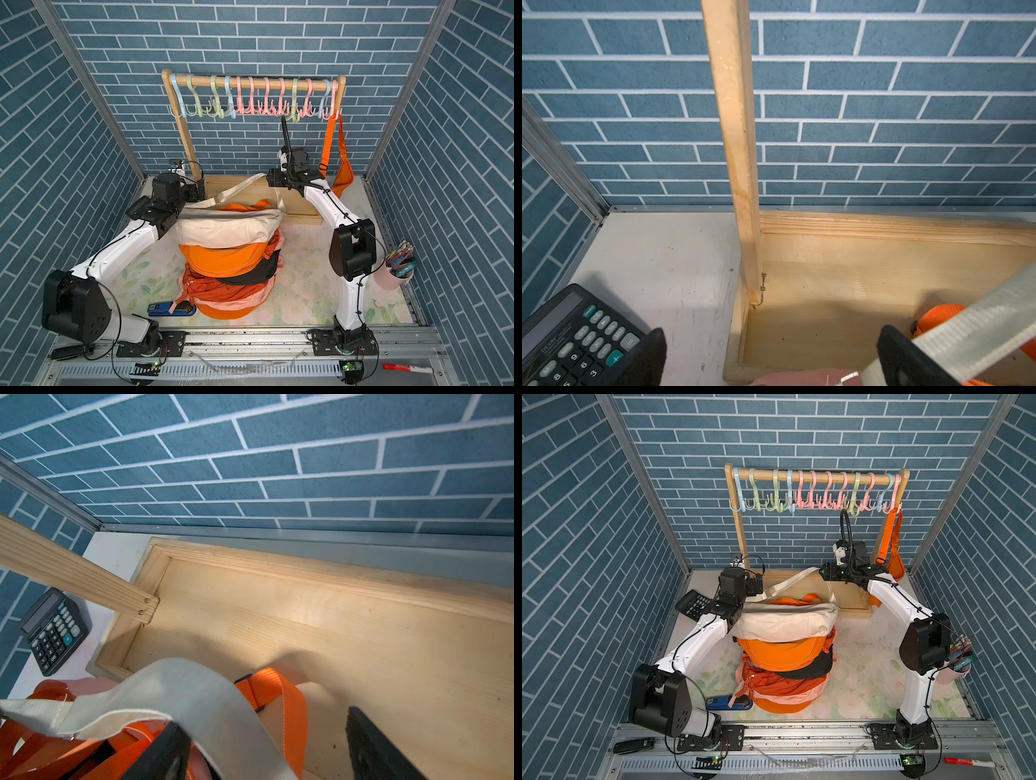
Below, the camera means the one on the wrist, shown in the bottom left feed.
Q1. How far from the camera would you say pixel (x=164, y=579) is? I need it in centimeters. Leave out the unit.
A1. 42.3

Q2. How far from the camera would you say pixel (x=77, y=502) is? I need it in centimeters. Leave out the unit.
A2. 55.2

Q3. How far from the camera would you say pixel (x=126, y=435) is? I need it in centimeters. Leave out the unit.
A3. 31.2

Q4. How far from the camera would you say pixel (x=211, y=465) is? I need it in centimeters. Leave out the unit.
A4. 31.6

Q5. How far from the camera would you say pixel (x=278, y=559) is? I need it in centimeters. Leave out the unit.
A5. 29.8

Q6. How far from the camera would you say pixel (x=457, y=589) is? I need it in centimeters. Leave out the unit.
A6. 21.4

